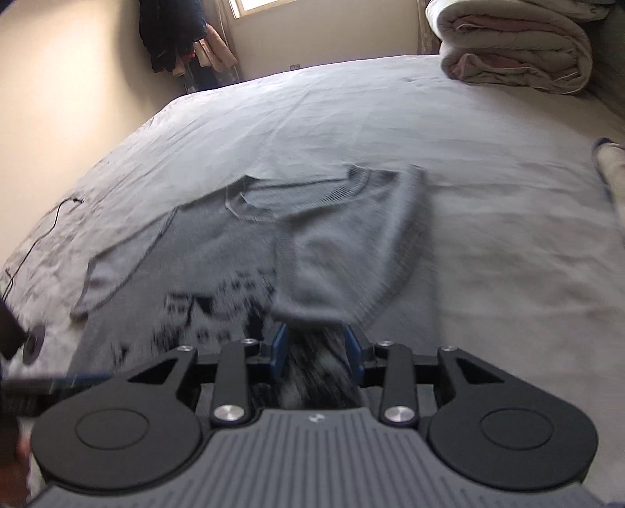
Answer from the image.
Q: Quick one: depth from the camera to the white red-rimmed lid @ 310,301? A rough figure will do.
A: white red-rimmed lid not visible
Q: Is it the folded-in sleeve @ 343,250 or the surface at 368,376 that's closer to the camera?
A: the surface at 368,376
